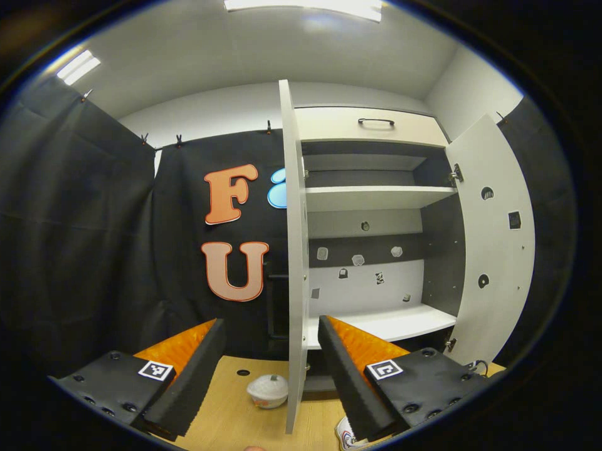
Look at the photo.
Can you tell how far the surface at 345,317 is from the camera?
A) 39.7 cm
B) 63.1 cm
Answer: B
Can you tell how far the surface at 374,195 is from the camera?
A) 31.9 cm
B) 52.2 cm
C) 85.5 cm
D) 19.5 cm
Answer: B
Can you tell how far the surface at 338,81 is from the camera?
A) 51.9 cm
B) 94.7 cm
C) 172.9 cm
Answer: C
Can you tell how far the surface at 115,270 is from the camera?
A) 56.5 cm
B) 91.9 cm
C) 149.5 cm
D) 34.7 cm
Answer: A
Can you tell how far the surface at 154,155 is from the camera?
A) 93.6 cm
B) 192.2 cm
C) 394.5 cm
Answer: A
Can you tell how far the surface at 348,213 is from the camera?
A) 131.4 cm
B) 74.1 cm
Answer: B
